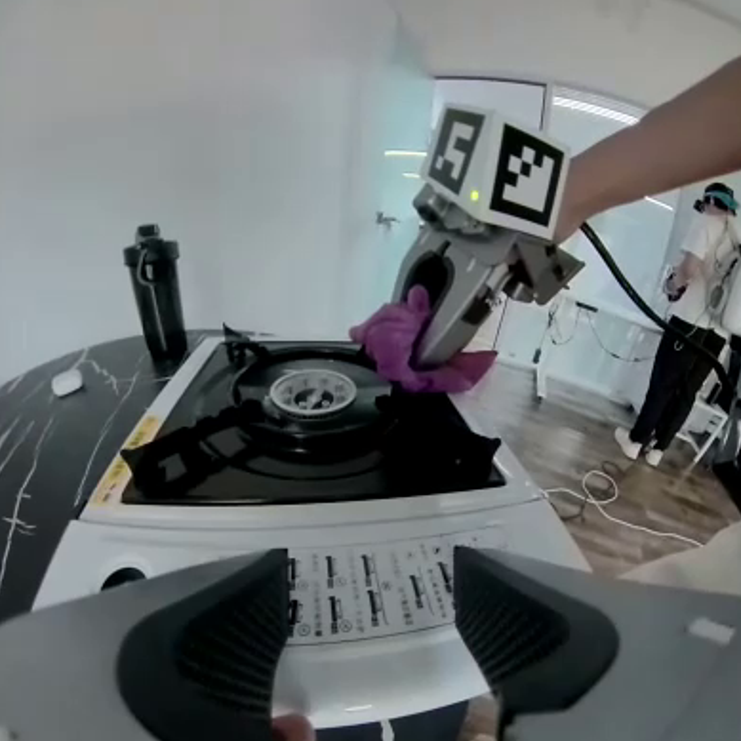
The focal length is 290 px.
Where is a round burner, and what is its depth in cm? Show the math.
Position in the image: (319, 393)
Endpoints: (269, 394), (357, 394)
Size in the image = 357 − 269 = 88 px
Actual size ≈ 6.9 cm
Depth = focal length × actual size ÷ size in the image = 290 × 6.9 ÷ 88 = 22.7 cm
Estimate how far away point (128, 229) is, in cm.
60.3
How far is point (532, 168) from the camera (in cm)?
12.4
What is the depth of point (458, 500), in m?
0.143
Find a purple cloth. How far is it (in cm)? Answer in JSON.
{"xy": [391, 336], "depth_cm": 22.4}
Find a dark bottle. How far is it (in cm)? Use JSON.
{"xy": [153, 258], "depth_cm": 33.7}
